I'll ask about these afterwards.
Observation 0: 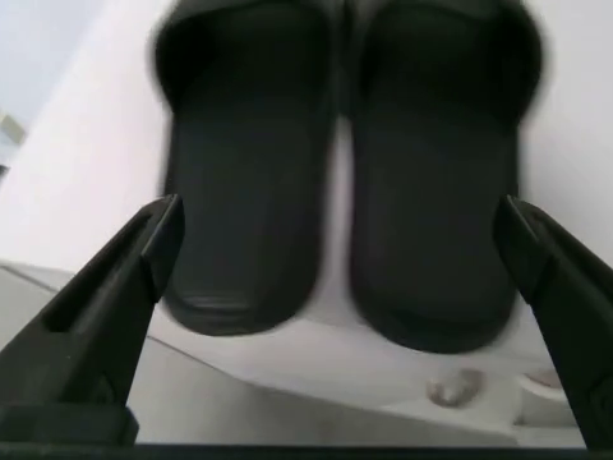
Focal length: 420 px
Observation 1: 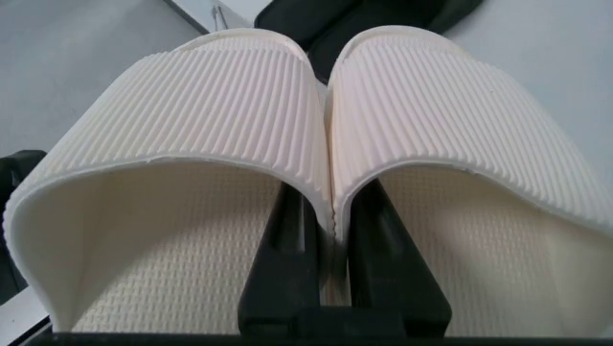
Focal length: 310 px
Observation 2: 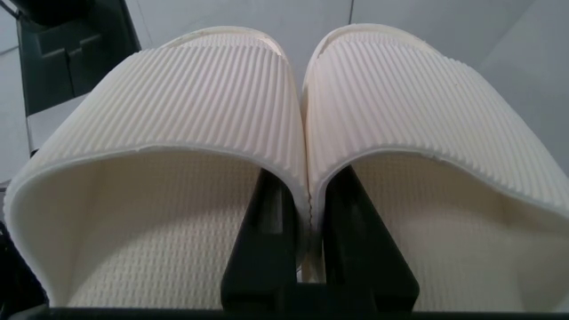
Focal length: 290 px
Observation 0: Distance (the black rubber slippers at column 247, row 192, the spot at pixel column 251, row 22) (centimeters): 8.9
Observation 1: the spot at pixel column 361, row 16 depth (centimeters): 36.7
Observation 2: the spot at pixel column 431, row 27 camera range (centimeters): 35.0
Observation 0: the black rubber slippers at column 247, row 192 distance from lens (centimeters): 19.1
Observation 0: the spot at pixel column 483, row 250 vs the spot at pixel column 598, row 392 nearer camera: spot at pixel column 598, row 392
